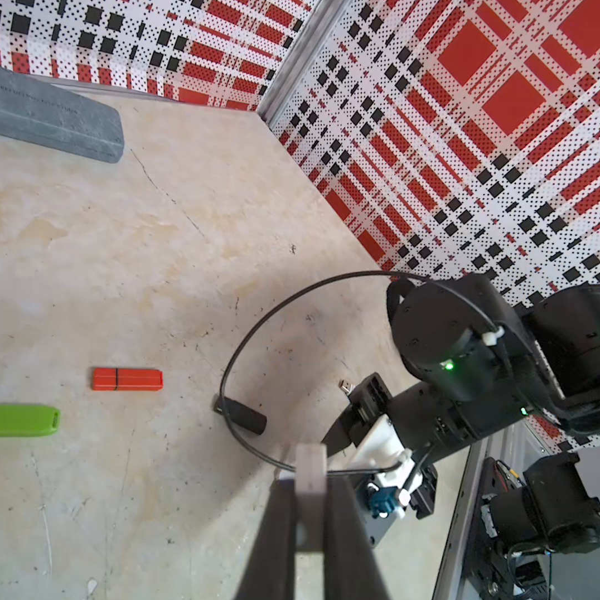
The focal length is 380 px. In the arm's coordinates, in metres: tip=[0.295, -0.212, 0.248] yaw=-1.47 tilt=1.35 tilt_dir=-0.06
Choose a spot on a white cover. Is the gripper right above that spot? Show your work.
White cover: at (309, 463)
Where the gripper would land: (308, 498)
Offset right in the picture ≈ -0.002 m
Offset up in the picture ≈ 0.006 m
Picture right, in the arm's axes = (cos(yaw), sin(yaw)) = (cos(-1.47), sin(-1.47)) = (0.101, -0.995)
Picture up, in the arm's axes = (-sin(yaw), cos(yaw)) = (0.995, 0.101)
Move = offset right · picture right + offset up · picture up = -0.002 · (0.101, -0.995) + 0.006 · (0.995, 0.101) = (0.006, 0.003) m
Goal = tip + move = (0.295, -0.212) + (0.006, 0.003) = (0.301, -0.209) m
Distance to move = √(0.006² + 0.003²) = 0.007 m
Lined up (within 0.02 m)? 0.007 < 0.02, so yes
